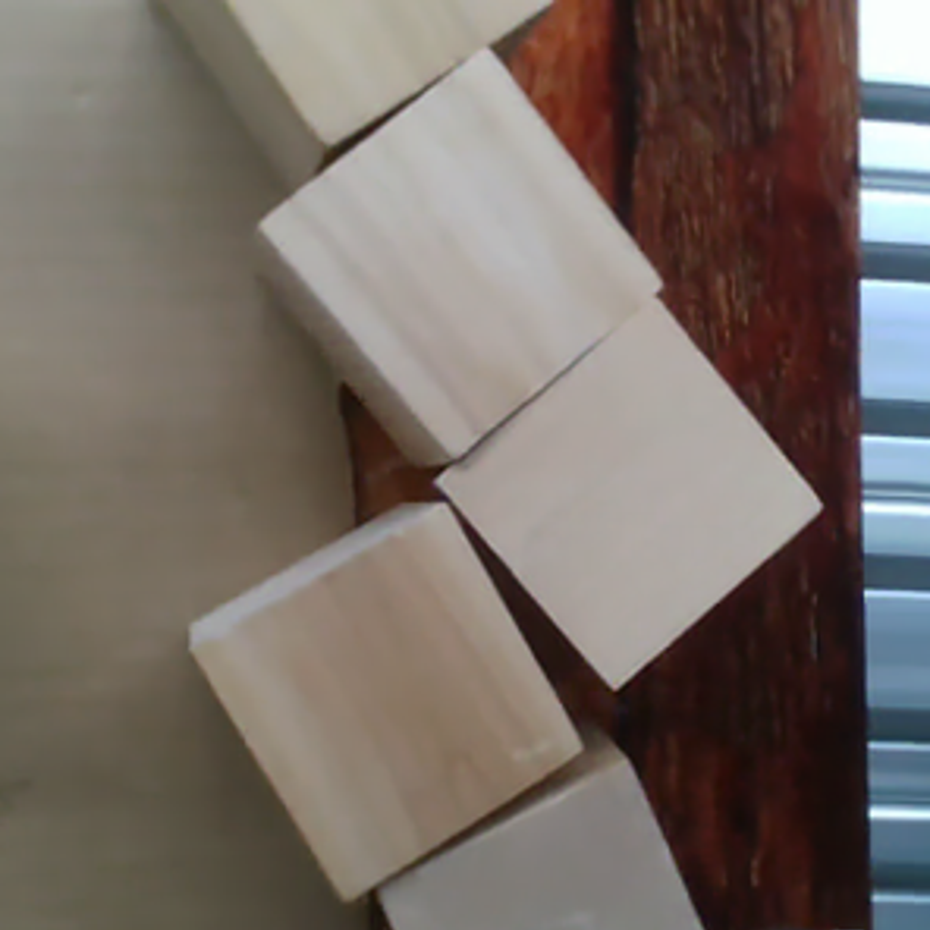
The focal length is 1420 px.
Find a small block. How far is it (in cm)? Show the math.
Location: (378, 680)
Edge pixels: (261, 769), (510, 622)
Size in the image = √((510 - 261)² + (769 - 622)²) = 289 px
Real size ≈ 5.8 cm
Distance = focal length · real size / size in the image = 1420 · 5.8 / 289 = 28.5 cm
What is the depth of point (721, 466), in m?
0.299
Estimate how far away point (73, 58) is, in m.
0.326
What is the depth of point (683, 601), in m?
0.298
